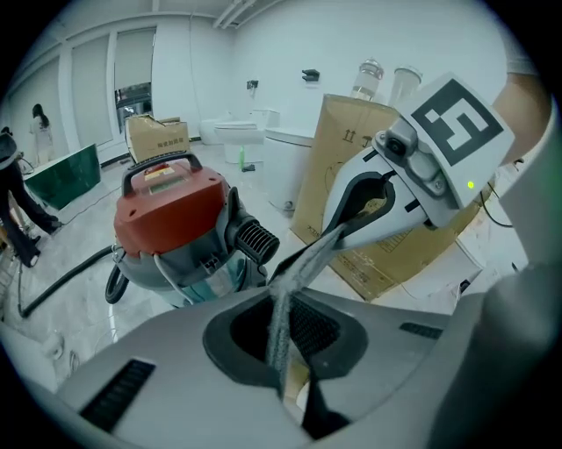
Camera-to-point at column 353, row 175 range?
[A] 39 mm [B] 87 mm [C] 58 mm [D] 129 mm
[D] 129 mm
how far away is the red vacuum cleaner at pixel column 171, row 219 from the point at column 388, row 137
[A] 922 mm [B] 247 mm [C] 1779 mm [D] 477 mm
[B] 247 mm
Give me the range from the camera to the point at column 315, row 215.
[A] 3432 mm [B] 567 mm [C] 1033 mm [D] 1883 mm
[B] 567 mm
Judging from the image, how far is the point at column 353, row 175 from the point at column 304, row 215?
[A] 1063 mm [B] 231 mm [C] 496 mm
[C] 496 mm
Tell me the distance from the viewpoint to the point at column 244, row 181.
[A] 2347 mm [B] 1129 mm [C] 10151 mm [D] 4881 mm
[B] 1129 mm
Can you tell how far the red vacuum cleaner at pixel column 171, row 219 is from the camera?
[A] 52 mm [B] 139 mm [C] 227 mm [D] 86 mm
[B] 139 mm
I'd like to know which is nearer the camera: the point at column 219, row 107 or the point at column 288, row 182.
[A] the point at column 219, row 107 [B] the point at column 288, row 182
[B] the point at column 288, row 182
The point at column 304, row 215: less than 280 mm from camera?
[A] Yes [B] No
[B] No
